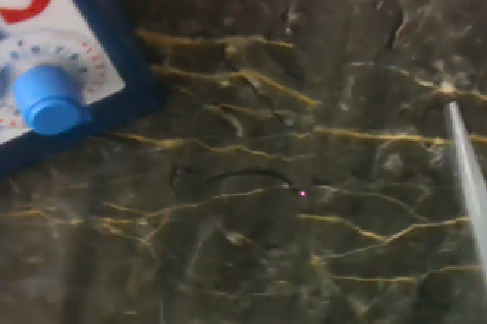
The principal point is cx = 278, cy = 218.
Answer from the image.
Where in 3D space is the small blue knob, relative to the camera? Use the camera axes x right, y up, z backward and give the answer in cm.
Answer: (-7.9, 4.3, -22.6)
